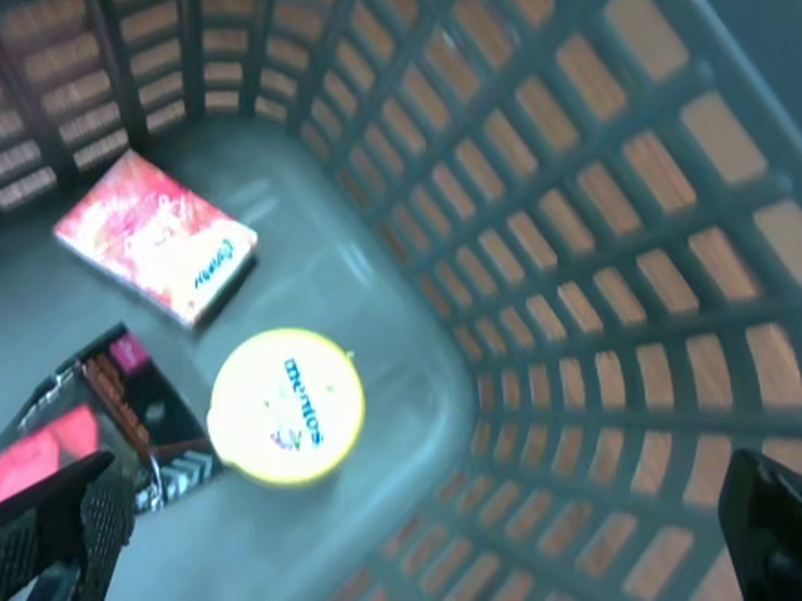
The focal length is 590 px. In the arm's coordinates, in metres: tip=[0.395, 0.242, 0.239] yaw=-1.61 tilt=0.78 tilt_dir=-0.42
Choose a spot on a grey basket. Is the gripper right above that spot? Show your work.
Grey basket: at (658, 168)
Where the gripper would land: (298, 453)
Error right in the image ≈ 0.084 m
Error up in the image ≈ 0.083 m
Image right, in the arm's axes = (cos(yaw), sin(yaw)) = (cos(-1.61), sin(-1.61)) = (-0.039, -0.999)
Image up, in the arm's axes = (-sin(yaw), cos(yaw)) = (0.999, -0.039)
Move = error right · image right + error up · image up = 0.084 · (-0.039, -0.999) + 0.083 · (0.999, -0.039) = (0.080, -0.087) m
New position = tip + move = (0.395, 0.242) + (0.080, -0.087) = (0.475, 0.155) m
Length of the move = √(0.080² + (-0.087)²) = 0.118 m
Lined up (within 0.02 m)? 0.118 ≥ 0.02, so no
